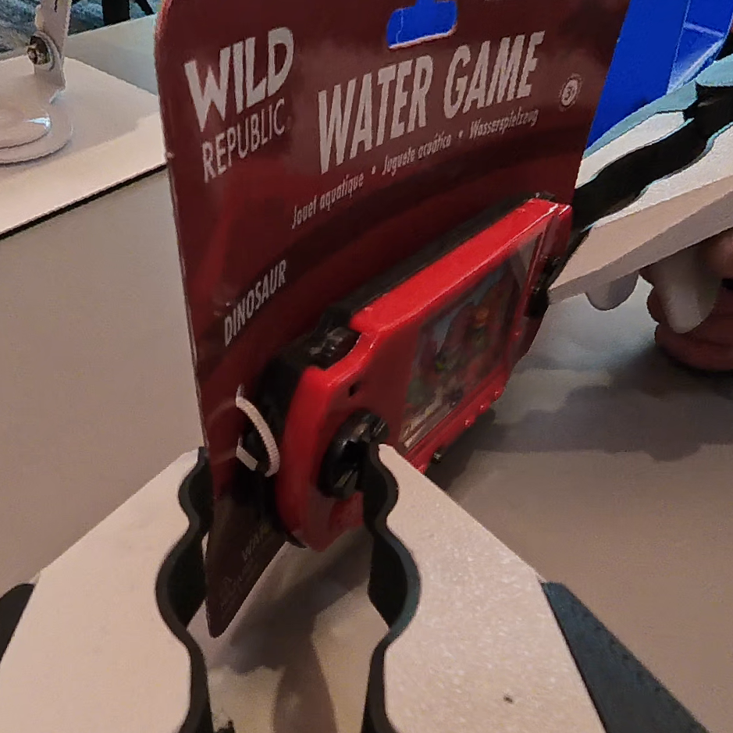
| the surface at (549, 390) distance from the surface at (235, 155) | 21.9 centimeters |
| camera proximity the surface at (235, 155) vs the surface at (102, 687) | the surface at (102, 687) |
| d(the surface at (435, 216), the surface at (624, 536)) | 14.1 centimeters |
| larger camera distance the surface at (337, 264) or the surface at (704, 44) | the surface at (704, 44) |
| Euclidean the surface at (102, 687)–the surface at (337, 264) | 10.6 centimeters |
